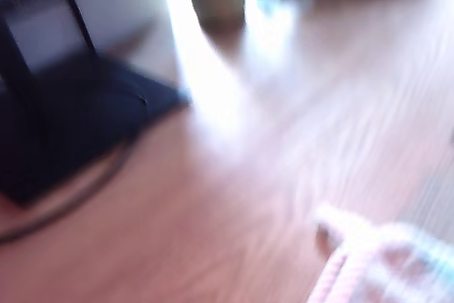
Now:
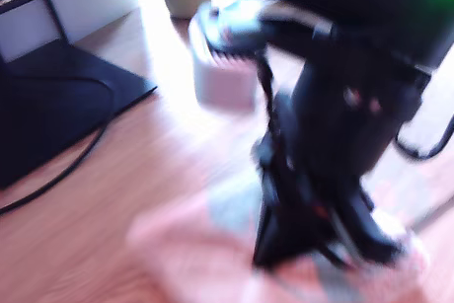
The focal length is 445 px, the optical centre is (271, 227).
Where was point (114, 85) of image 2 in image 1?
[145, 94]
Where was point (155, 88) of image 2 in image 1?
[188, 98]
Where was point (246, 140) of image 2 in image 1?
[290, 153]
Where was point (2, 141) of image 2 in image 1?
[25, 154]
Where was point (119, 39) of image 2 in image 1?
[148, 47]
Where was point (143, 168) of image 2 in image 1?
[179, 184]
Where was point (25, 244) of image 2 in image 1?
[50, 270]
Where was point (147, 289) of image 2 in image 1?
out of view
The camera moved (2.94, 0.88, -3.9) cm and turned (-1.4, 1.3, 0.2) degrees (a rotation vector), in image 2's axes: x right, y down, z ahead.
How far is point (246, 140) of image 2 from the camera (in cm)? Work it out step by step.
Match in image 1: (290, 153)
Lens distortion: small
With the camera's turn undone = (290, 153) rotated by (1.4, -1.3, -0.2) degrees = (280, 142)
Parallax in x = 280 - 246 = 34 px
Pixels from centre = 280 - 271 = 9 px
Depth = (focal length × move right - pixels from centre × move ahead) / parallax = (445 × 2.94 - 9 × (-3.9)) / 34 = (1308.3 - (-35.1)) / 34 = 1343.4 / 34 = 39.5 cm
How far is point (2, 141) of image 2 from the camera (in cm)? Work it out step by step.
Match in image 1: (25, 154)
Lens distortion: small
With the camera's turn undone = (25, 154) rotated by (1.4, -1.3, -0.2) degrees = (10, 143)
Parallax in x = 10 - 2 = 8 px, too small to triangulate
Depth by eye ≈ 40.3 cm
